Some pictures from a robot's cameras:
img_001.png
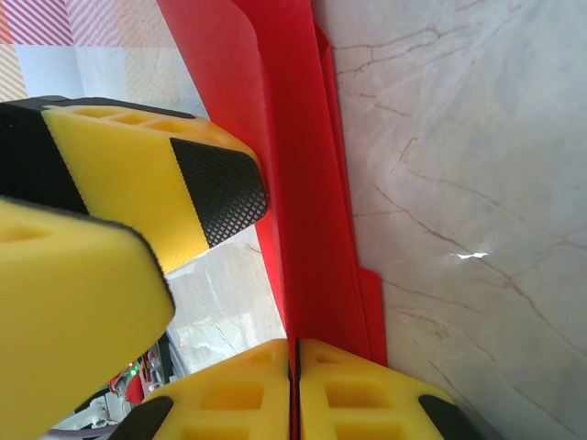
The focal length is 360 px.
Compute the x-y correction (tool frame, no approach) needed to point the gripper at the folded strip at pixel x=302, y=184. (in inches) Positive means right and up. (+0.1, +1.8)
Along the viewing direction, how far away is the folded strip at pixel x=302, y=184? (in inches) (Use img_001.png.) 3.1
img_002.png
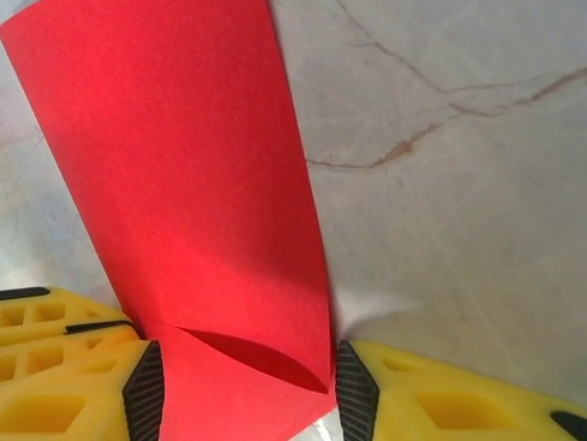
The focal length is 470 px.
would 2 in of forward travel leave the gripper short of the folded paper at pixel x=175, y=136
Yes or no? no
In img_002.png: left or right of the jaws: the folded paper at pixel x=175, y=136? left
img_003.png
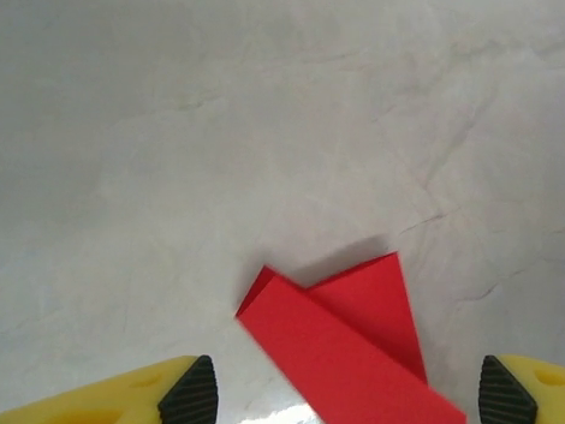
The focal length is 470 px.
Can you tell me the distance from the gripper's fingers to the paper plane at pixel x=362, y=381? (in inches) 4.5
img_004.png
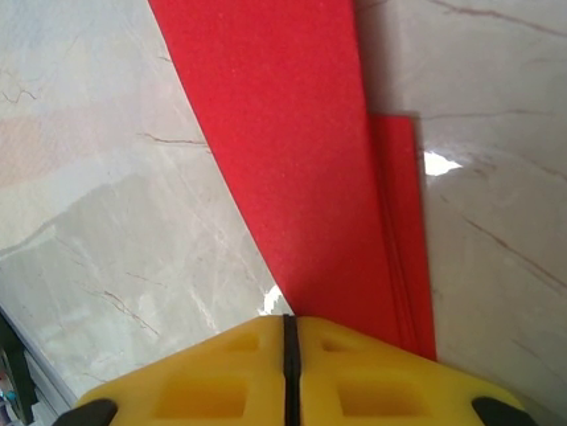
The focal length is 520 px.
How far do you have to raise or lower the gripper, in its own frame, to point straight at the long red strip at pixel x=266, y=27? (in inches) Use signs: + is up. +2.2
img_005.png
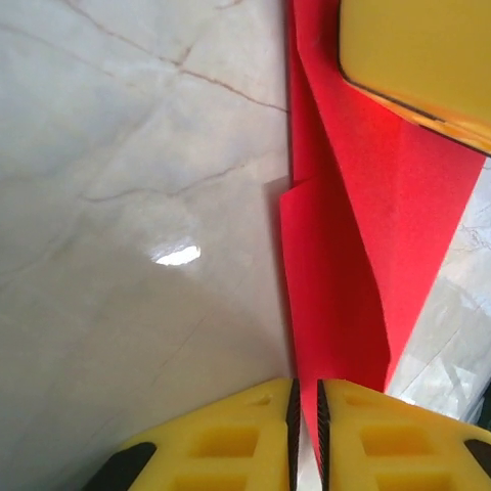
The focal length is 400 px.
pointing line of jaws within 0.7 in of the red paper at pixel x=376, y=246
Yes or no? no
